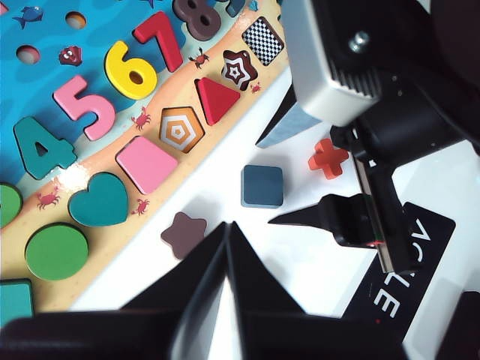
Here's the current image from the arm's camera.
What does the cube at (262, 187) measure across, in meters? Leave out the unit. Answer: 0.03
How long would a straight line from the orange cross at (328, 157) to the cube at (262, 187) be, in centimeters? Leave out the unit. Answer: 7
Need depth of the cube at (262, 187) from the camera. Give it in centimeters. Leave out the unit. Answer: 27
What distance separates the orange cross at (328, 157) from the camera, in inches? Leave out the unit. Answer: 11
